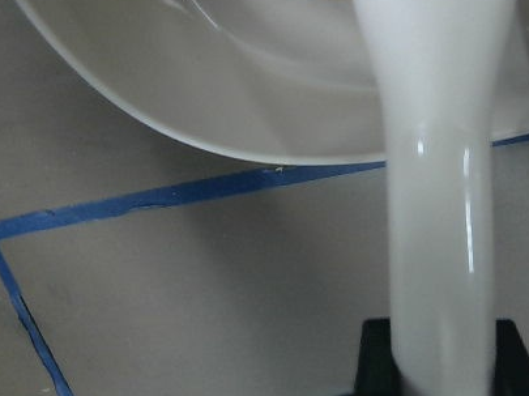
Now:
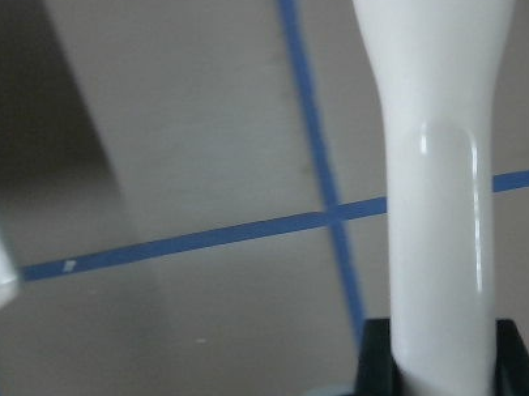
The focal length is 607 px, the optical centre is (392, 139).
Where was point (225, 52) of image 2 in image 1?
out of view
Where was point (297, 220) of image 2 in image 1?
out of view
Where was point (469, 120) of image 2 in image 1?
moved
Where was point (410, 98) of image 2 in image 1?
moved
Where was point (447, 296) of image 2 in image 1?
moved
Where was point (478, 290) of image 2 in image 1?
moved
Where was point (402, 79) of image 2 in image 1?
moved
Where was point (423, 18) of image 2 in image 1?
moved
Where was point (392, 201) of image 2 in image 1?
moved
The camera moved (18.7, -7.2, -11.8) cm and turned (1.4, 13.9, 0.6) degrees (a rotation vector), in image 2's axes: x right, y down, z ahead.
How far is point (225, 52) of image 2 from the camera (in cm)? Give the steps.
Match in image 1: out of view, so can't triangulate
Depth by eye ≈ 30.2 cm
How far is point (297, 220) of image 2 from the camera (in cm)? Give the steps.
Match in image 1: out of view, so can't triangulate
Depth by eye ≈ 33.2 cm
